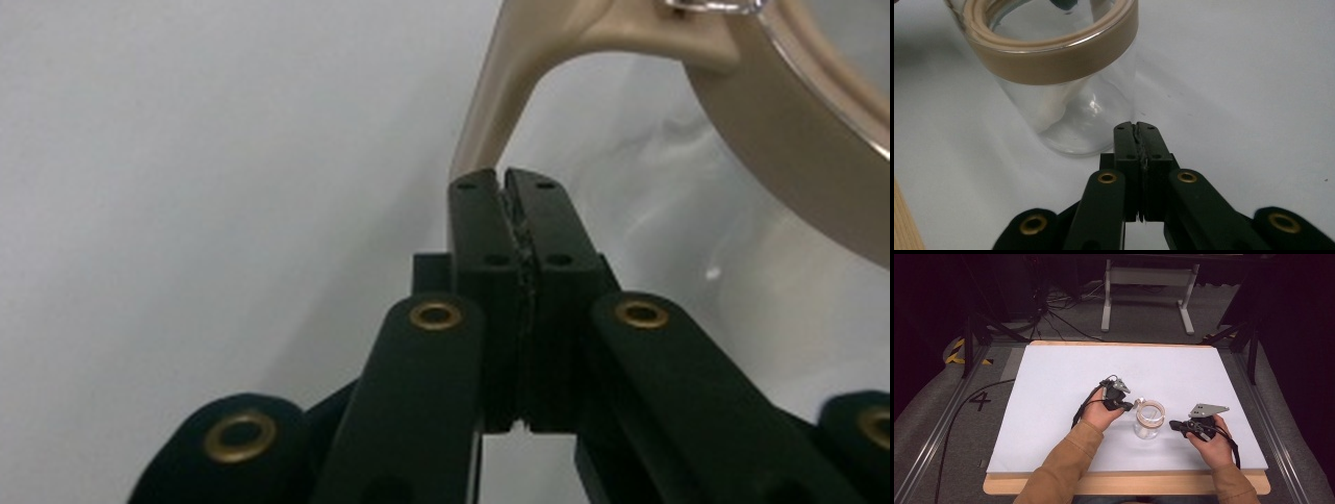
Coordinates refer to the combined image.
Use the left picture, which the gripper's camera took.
(1) Tell me whether the tan curved latch near (536, 51) is closer to the camera than point (372, 31).
Solution: yep
(2) Estimate depth: point (561, 399).
Solution: 8.6 cm
(3) When you look at this picture and think about how far things are from the camera, which would you say is nearer, point (156, 198) or point (181, 436)?
Solution: point (181, 436)
